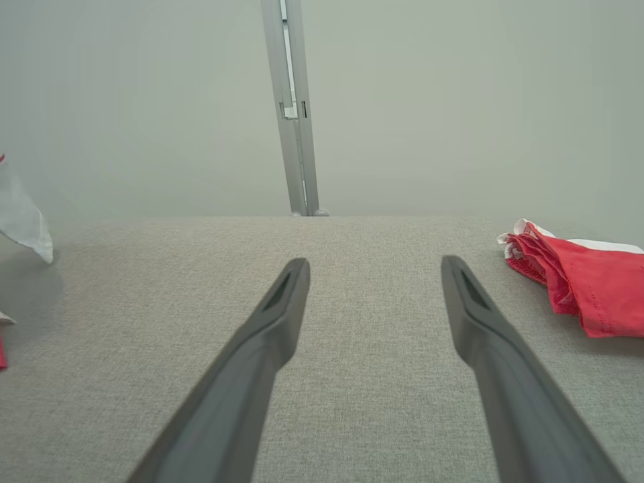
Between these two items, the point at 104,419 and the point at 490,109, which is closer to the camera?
the point at 104,419

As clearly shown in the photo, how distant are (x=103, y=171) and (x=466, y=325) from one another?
1.025 m

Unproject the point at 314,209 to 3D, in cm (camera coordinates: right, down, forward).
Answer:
(-1.6, -8.2, 87.7)

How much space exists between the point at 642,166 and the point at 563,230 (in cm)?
48.3

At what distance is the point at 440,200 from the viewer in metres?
0.798

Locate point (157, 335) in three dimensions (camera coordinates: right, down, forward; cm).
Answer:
(-14.0, 8.1, 30.5)

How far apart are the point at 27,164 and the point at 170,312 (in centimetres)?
89.3

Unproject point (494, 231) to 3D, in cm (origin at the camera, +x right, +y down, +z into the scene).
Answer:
(23.6, -1.4, 42.9)

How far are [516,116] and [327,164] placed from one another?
439 mm

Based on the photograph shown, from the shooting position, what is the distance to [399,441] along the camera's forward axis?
0.672 feet

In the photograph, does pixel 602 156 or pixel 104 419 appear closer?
pixel 104 419

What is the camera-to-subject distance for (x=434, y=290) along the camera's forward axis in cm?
32.0

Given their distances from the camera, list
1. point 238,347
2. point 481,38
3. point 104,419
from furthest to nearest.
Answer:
point 481,38
point 104,419
point 238,347

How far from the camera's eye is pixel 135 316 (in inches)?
12.95

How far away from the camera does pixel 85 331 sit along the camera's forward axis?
32.0 cm

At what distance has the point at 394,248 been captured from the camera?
15.78 inches

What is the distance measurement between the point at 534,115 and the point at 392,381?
2.299ft

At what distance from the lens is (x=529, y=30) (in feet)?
1.945

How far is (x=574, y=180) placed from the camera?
712 millimetres

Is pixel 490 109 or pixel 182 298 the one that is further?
pixel 490 109

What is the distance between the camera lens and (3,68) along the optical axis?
785 mm

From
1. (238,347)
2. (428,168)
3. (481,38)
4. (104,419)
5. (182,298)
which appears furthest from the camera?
(428,168)

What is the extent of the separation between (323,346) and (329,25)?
0.644 metres
